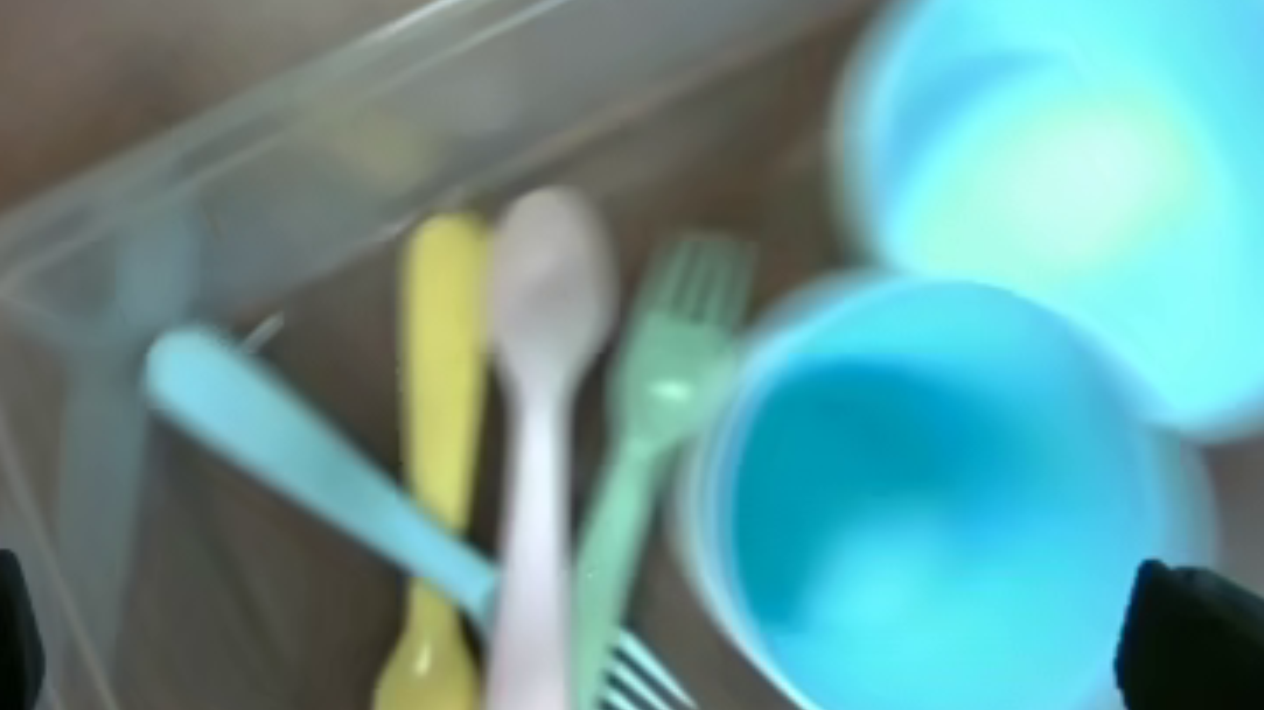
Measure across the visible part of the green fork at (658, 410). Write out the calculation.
Physical size ≈ 11.7 cm
Endpoints: (572, 670), (717, 235)
Apparent size = √((717 - 572)² + (670 - 235)²) = 459 px
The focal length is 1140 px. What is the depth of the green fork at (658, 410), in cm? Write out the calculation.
Distance = focal length × physical size / apparent size = 1140 × 11.7 / 459 = 29.1 cm
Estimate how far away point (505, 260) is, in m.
0.30
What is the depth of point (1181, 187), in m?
0.29
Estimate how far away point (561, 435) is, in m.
0.29
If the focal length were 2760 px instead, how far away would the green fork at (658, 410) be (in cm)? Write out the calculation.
Distance = focal length × physical size / apparent size = 2760 × 11.7 / 459 = 70.4 cm
